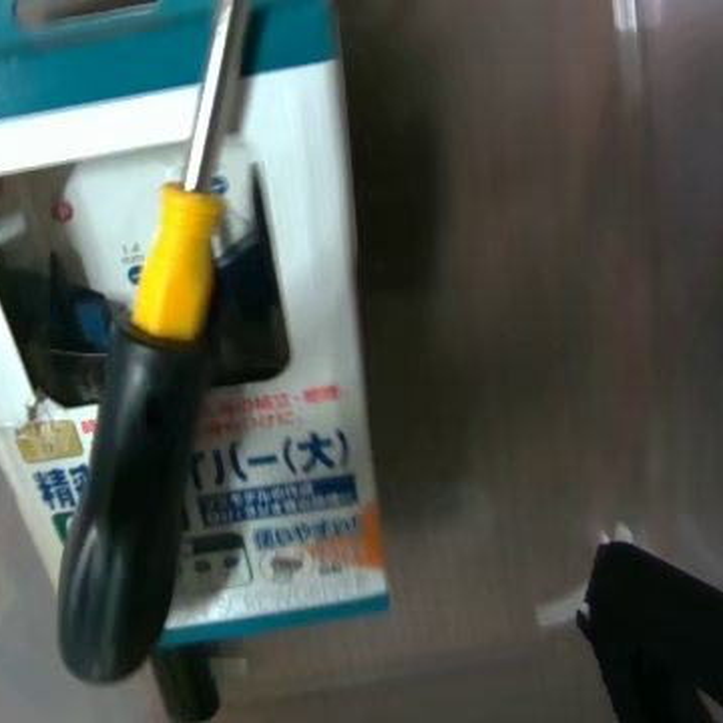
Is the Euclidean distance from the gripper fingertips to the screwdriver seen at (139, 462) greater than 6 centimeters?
No
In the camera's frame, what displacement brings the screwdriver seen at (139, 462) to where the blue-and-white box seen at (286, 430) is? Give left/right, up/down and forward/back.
Right: 2.6 centimeters, up: 0.4 centimeters, forward: 1.2 centimeters
